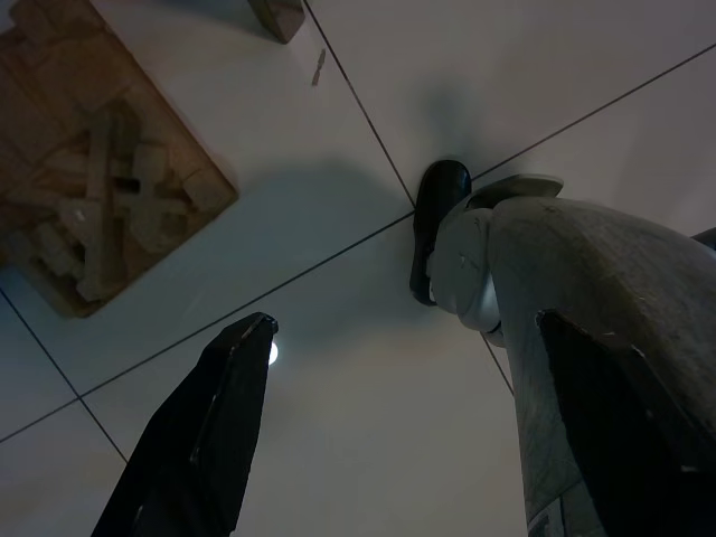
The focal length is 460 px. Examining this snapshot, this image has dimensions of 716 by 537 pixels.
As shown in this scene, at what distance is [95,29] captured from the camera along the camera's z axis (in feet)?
1.83

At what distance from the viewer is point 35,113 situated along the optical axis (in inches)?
22.59

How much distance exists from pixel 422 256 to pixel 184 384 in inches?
21.50

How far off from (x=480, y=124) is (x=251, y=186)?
0.31m

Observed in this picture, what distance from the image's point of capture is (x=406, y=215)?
24.61 inches

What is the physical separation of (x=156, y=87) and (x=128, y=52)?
2.10 inches

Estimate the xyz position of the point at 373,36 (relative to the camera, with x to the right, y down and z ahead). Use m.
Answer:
(0.015, -0.289, 0.569)

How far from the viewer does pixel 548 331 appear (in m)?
0.11

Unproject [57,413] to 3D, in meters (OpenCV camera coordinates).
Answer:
(-0.469, 0.227, 0.700)

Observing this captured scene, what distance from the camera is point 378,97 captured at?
0.58 metres

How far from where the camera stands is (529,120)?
59.1 cm

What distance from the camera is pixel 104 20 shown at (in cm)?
56.4

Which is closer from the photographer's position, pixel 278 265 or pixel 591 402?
pixel 591 402

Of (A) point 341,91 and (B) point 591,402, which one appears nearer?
(B) point 591,402

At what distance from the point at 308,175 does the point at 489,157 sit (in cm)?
24.1

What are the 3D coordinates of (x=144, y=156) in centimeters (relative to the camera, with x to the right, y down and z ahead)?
(-28.0, -14.3, 58.8)

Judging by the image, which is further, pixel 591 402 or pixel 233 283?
pixel 233 283

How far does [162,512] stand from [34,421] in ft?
2.70

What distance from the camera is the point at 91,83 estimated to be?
1.864ft

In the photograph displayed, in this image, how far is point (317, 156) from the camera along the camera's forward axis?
60.3 centimetres

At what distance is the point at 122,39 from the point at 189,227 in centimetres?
24.6
